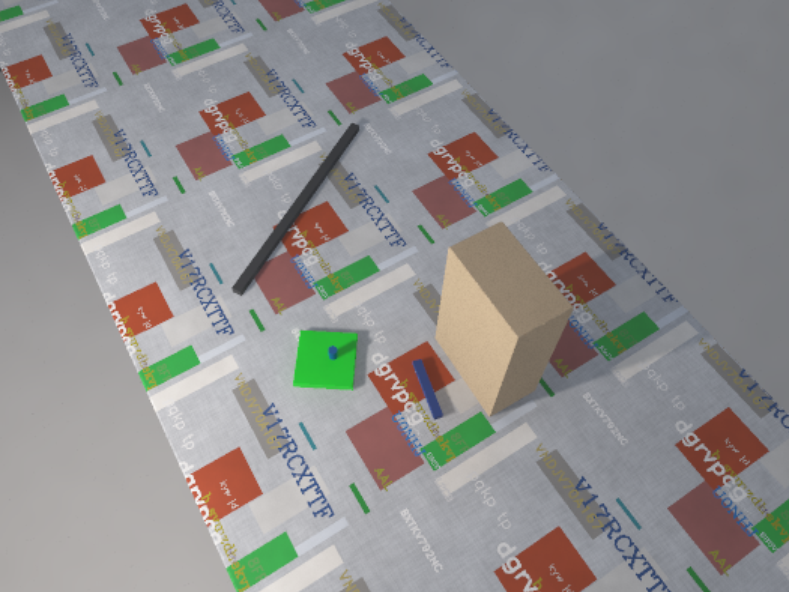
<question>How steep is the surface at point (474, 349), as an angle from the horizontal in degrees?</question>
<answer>about 90°</answer>
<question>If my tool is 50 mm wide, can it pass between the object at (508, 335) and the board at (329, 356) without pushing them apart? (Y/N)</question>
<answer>Y</answer>
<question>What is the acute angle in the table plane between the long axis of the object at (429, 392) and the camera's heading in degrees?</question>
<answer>about 21°</answer>
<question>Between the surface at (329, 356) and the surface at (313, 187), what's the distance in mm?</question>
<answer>about 232 mm</answer>
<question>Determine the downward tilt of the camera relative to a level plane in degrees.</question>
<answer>about 60°</answer>
